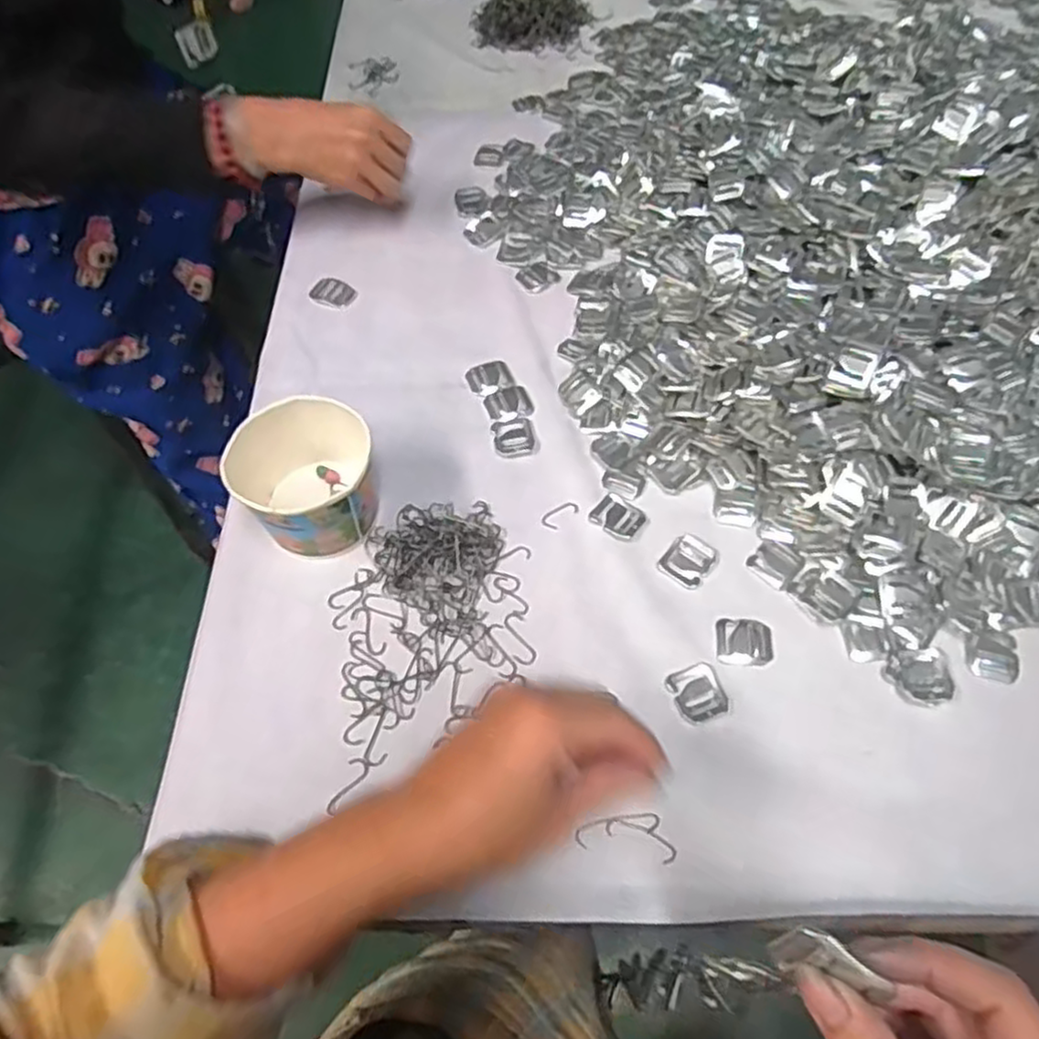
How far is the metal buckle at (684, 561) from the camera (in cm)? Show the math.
Endpoints: (669, 546), (709, 574)
Physical span ~ 3.4 cm
Apparent span = sqrt((709 - 669)**2 + (574 - 546)**2) = 49 px
Focal length ~ 730 px
Distance = focal length * physical span / apparent span = 730 * 3.4 / 49 = 50.7 cm
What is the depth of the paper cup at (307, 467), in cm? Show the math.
Endpoints: (300, 395), (300, 556)
Physical span ~ 11.1 cm
Apparent span = 556 - 395 = 161 px
Distance = focal length * physical span / apparent span = 730 * 11.1 / 161 = 50.3 cm
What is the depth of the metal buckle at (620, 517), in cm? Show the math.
Endpoints: (597, 503), (638, 532)
Physical span ~ 3.7 cm
Apparent span = sqrt((638 - 597)**2 + (532 - 503)**2) = 50 px
Distance = focal length * physical span / apparent span = 730 * 3.7 / 50 = 54.0 cm
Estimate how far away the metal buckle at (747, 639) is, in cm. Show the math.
Endpoints: (715, 642), (772, 642)
Physical span ~ 3.8 cm
Apparent span = 772 - 715 = 57 px
Distance = focal length * physical span / apparent span = 730 * 3.8 / 57 = 48.7 cm
